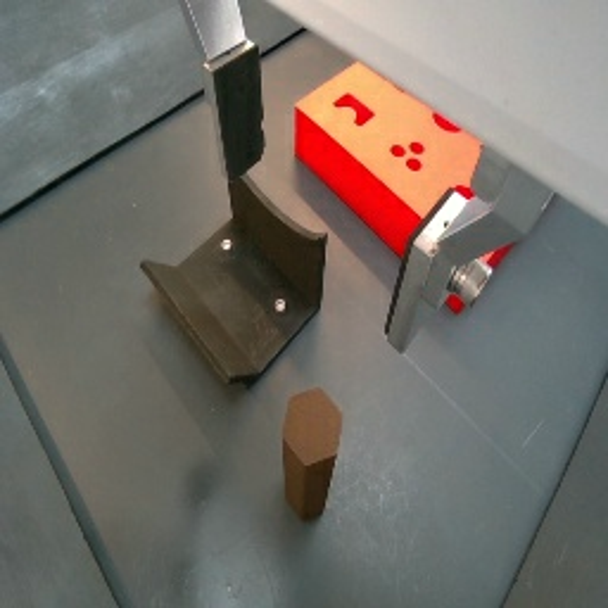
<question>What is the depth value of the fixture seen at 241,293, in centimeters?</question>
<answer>The depth is 34.2 cm.</answer>
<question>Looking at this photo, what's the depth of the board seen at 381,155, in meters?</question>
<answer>Maybe 0.361 m.</answer>
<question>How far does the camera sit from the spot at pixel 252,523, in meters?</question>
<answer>Maybe 0.263 m.</answer>
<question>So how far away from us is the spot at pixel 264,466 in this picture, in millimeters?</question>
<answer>281 mm or so.</answer>
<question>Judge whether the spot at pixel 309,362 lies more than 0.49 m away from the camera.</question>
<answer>no</answer>
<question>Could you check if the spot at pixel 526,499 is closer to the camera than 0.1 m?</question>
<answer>no</answer>
